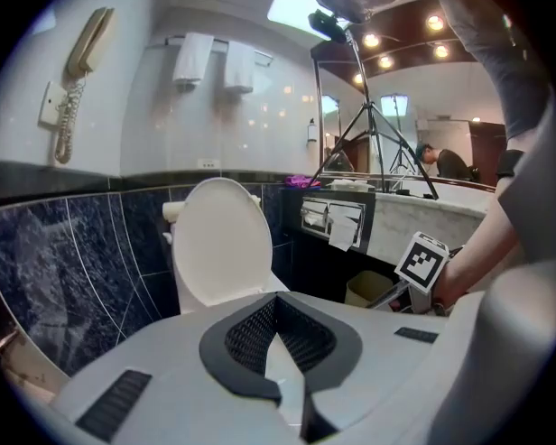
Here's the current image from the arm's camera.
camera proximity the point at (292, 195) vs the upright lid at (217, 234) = The upright lid at (217, 234)
